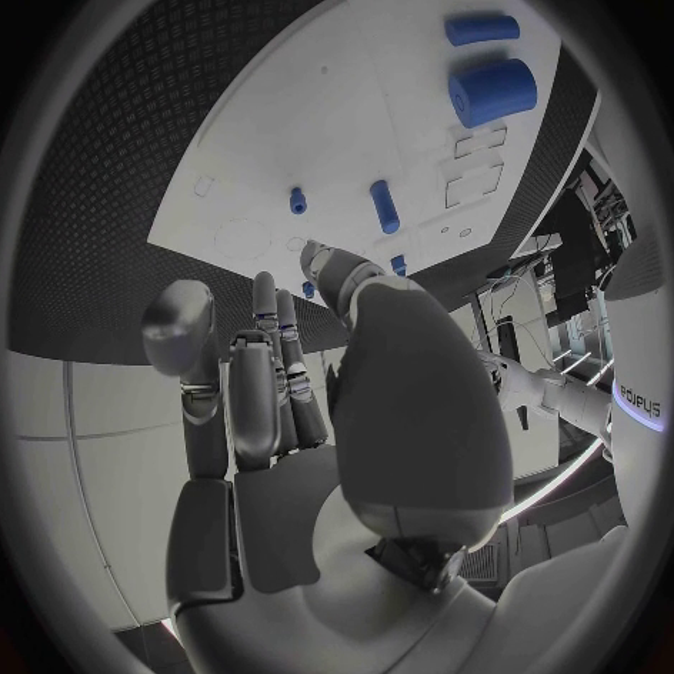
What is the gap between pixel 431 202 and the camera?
0.200m

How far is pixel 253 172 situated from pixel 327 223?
0.334 feet

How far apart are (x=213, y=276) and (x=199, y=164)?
0.525ft

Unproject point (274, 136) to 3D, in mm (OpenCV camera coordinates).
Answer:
(-45, -118, 107)

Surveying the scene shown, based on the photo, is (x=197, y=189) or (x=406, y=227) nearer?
(x=197, y=189)

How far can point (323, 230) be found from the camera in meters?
0.222

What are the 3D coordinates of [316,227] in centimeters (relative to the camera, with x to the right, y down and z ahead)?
(-2.4, -10.4, 21.3)

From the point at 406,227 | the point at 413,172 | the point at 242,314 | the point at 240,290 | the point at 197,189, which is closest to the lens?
the point at 197,189

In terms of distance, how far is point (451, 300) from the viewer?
31.42 inches

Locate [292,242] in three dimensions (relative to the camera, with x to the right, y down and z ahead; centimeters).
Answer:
(-5.6, -9.6, 22.8)

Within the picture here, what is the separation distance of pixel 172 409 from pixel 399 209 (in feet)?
5.106

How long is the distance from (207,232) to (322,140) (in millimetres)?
139

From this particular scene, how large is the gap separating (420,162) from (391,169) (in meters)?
0.030

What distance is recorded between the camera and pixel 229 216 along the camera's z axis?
0.161 m

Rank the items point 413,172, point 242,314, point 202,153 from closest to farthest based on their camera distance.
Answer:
point 202,153, point 413,172, point 242,314

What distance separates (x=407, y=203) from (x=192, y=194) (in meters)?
0.227

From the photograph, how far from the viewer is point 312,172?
5.71 inches

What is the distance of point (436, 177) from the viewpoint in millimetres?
165

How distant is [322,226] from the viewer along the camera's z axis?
214 millimetres

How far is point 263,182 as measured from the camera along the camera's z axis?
0.141 metres

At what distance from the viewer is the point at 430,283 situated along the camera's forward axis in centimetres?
49.8

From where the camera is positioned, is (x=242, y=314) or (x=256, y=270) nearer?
(x=256, y=270)

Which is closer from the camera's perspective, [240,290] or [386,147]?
[386,147]
